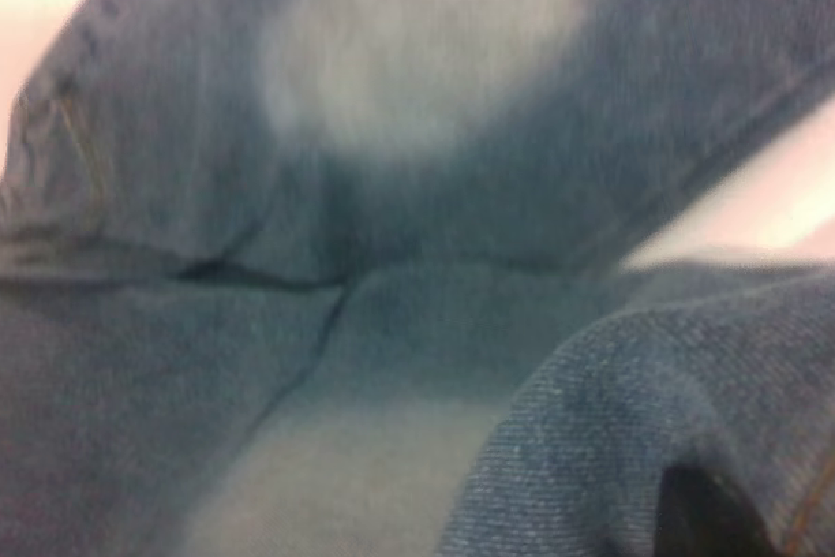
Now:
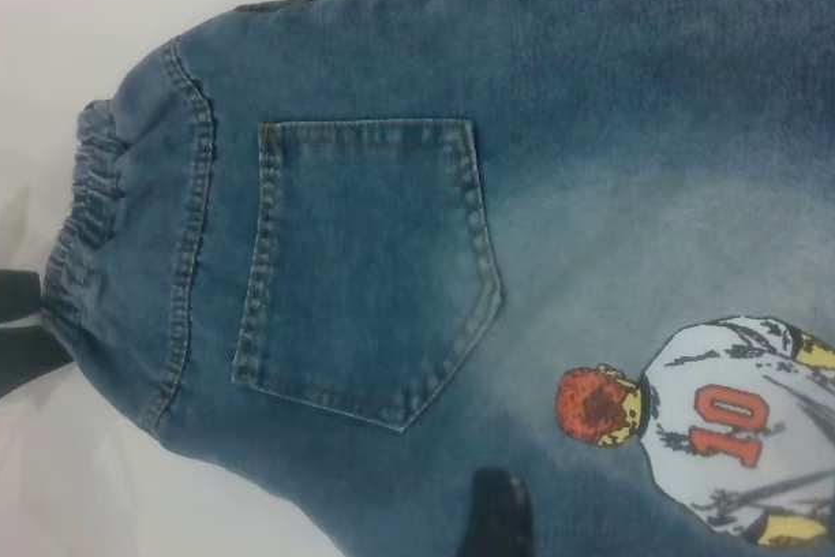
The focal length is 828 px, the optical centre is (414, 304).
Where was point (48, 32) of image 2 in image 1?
out of view
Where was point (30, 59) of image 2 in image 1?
out of view
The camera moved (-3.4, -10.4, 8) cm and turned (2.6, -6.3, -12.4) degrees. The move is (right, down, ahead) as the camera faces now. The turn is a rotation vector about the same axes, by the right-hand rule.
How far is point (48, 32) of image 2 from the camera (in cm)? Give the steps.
Match in image 1: out of view, so can't triangulate
Estimated depth ≈ 51.6 cm
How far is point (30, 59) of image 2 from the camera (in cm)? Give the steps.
Match in image 1: out of view, so can't triangulate
Estimated depth ≈ 52.8 cm
